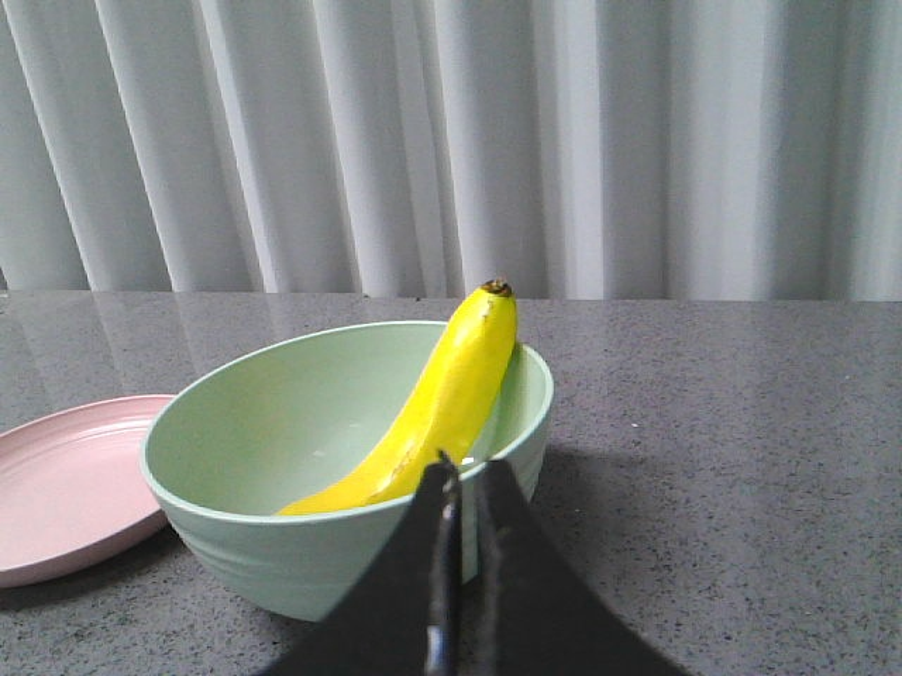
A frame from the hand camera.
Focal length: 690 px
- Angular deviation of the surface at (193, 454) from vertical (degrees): 18
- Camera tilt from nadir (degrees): 68
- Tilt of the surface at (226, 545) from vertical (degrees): 11
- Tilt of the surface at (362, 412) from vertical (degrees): 28
